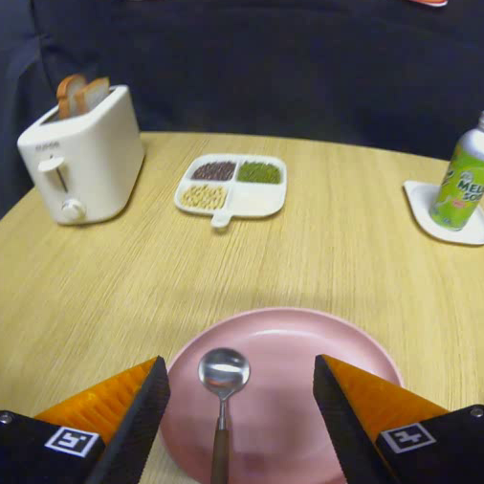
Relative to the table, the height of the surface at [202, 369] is 0.7in.
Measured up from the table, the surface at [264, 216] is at 0.0in.
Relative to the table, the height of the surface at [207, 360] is 0.8in.
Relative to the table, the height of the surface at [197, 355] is 0.8in.
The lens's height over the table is 11.1in.
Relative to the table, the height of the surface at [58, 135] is 6.8in.
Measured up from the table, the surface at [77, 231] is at 0.0in.
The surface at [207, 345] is 0.9in above the table.
